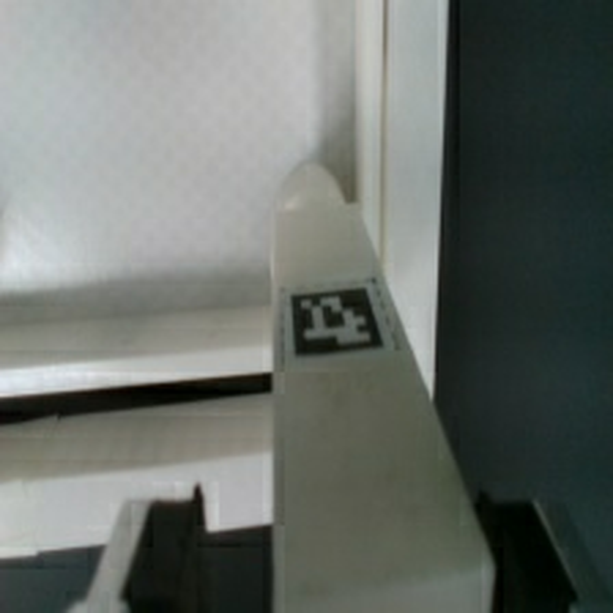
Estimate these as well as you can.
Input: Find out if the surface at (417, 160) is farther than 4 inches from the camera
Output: Yes.
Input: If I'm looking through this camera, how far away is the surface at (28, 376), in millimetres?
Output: Its depth is about 177 millimetres.
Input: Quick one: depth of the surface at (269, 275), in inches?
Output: 7.8 inches or so.
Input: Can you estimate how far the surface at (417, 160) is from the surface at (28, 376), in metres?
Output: The distance is about 0.163 metres.
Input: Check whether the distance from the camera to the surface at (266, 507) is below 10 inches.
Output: Yes.
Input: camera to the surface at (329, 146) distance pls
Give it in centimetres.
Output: I'd say 18.7 centimetres.
